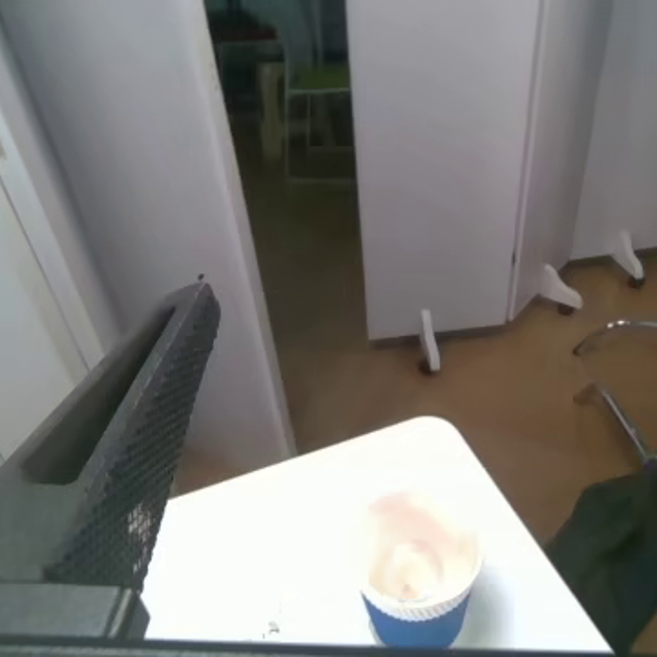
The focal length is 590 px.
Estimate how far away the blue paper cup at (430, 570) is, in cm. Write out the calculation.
Physical size ≈ 6.0 cm
Endpoints: (366, 568), (477, 572)
Apparent size = sqrt((477 - 366)^2 + (572 - 568)^2) = 111 px
Distance = focal length * physical size / apparent size = 590 * 6.0 / 111 = 31.9 cm
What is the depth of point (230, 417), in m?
1.243
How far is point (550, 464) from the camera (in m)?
1.348
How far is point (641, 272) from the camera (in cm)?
184.8
